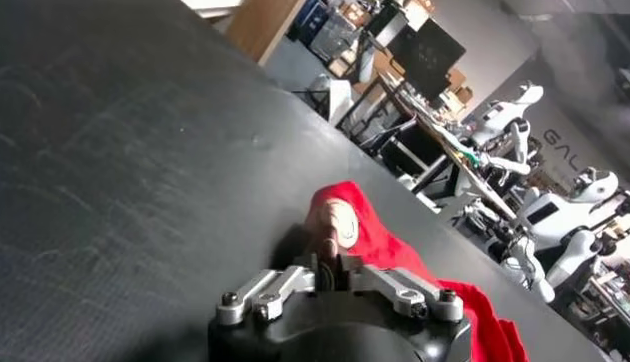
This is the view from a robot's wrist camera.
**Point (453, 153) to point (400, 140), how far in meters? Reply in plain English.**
The distance from point (453, 153) to point (400, 140) is 2.3m.

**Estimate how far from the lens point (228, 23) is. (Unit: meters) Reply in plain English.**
The camera sees point (228, 23) at a depth of 1.0m.

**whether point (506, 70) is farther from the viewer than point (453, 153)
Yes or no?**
Yes.

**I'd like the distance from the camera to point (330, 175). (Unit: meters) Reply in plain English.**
The camera sees point (330, 175) at a depth of 0.4m.

